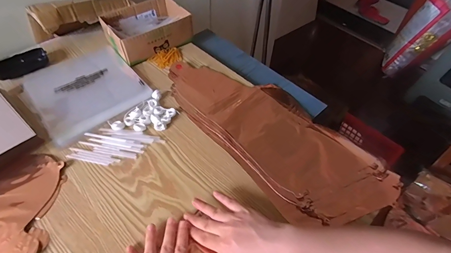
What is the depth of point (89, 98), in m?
0.595
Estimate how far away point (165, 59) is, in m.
0.662
